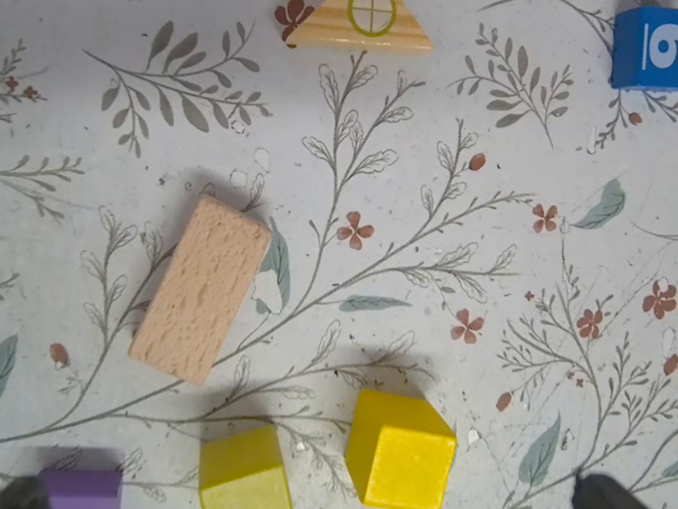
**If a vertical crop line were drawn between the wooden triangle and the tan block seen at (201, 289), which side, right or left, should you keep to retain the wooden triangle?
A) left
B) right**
B) right

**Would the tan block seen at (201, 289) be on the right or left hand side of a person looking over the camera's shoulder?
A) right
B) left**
B) left

